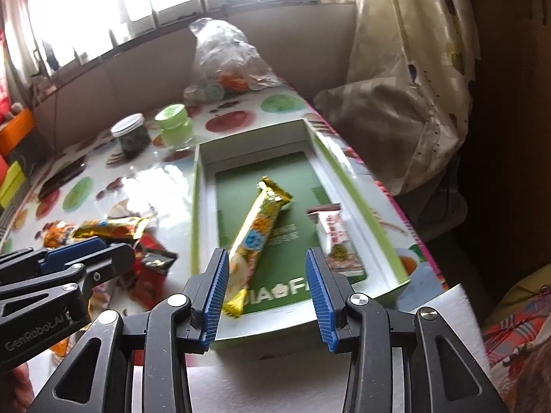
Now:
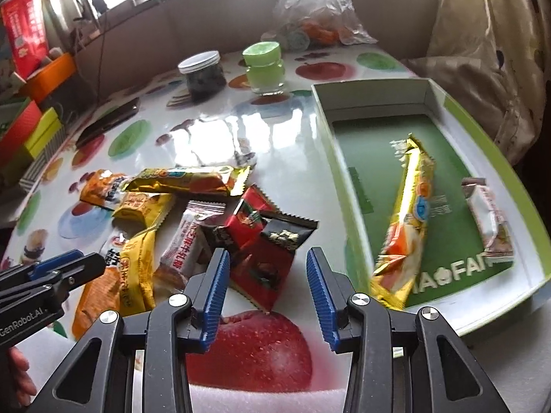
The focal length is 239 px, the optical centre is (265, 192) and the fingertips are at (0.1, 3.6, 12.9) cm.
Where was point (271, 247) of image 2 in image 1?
[148, 271]
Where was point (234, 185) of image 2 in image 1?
[136, 231]
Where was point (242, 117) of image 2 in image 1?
[156, 174]
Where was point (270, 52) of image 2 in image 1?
[176, 116]
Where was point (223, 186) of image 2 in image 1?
[130, 232]
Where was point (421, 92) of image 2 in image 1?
[298, 132]
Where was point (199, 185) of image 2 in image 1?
[116, 232]
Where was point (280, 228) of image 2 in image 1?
[155, 258]
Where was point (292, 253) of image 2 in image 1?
[163, 274]
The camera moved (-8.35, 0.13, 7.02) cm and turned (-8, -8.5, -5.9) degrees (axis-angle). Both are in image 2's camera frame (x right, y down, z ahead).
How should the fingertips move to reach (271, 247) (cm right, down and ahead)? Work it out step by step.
Match in image 1: (148, 271)
Lens distortion: too large to triangulate
Depth ≈ 13.5 cm
Right of the camera = (x − centre x) × depth / focal length = (271 − 265) × 13.5 / 239 = 0.3 cm
Down from the camera = (y − centre y) × depth / focal length = (247 − 192) × 13.5 / 239 = 3.1 cm
From the fingertips = (right, down, depth) − fingertips = (0.3, 3.1, 13.5) − (0.1, 3.6, 12.9) = (0.2, -0.5, 0.6) cm
Between the fingers? maybe
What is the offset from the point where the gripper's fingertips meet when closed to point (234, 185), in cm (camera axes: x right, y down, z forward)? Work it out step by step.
Match in image 1: (136, 231)
Lens distortion: too large to triangulate
Depth ≈ 18.8 cm
Right of the camera = (x − centre x) × depth / focal length = (234 − 265) × 18.8 / 239 = -2.4 cm
Down from the camera = (y − centre y) × depth / focal length = (185 − 192) × 18.8 / 239 = -0.6 cm
From the fingertips = (right, down, depth) − fingertips = (-2.4, -0.6, 18.8) − (0.1, 3.6, 12.9) = (-2.5, -4.2, 5.9) cm
Between the fingers? no
